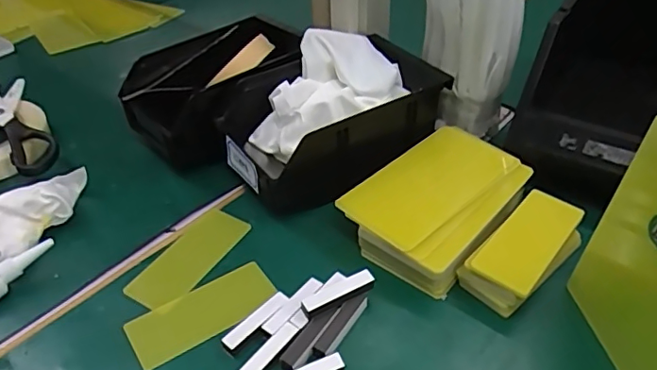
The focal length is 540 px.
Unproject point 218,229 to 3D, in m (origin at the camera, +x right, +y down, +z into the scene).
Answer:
(-0.087, 0.036, 0.426)

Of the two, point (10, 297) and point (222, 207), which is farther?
point (222, 207)

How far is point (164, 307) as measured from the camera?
1.201 feet

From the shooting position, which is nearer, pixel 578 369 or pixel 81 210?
pixel 578 369

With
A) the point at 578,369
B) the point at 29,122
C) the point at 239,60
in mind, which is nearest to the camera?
the point at 578,369

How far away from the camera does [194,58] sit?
535mm

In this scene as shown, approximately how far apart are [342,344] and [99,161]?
1.051ft

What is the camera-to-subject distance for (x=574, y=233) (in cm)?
38.8

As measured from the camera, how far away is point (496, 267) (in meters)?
0.356

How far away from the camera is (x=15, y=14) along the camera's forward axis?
1.014 m

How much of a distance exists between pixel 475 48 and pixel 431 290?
0.205 metres

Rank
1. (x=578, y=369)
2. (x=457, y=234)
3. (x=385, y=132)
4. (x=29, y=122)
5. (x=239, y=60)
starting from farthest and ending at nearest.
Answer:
(x=29, y=122) → (x=239, y=60) → (x=385, y=132) → (x=457, y=234) → (x=578, y=369)

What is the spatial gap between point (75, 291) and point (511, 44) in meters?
0.389

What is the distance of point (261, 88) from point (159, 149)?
119 mm

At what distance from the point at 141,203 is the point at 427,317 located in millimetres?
260

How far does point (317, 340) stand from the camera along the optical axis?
33.4 cm

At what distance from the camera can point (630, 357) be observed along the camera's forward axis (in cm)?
32.2

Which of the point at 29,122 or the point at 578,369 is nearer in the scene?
the point at 578,369

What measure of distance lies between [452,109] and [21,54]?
2.080ft

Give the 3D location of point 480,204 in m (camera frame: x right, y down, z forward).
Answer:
(0.112, 0.014, 0.395)

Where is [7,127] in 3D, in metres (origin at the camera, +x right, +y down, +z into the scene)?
(-0.319, -0.057, 0.532)

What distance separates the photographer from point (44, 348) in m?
0.349

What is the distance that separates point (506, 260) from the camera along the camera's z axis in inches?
14.19
